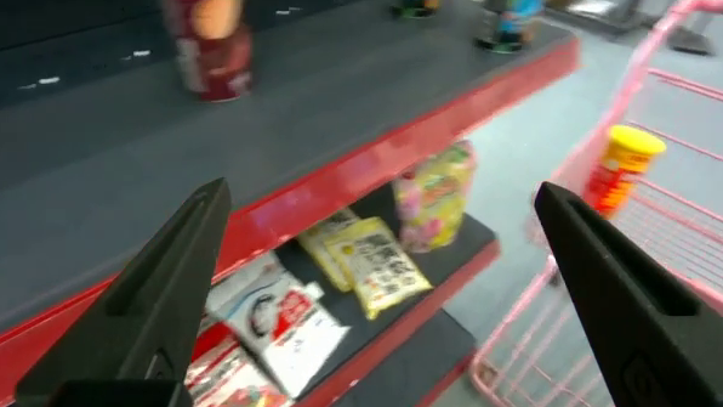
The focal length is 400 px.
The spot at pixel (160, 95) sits 426 millimetres from the camera.
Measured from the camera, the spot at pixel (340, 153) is 341 millimetres away.
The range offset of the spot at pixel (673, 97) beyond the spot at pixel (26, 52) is 1997 millimetres.
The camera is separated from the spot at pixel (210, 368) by 575 millimetres.
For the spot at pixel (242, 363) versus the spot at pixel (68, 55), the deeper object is the spot at pixel (242, 363).
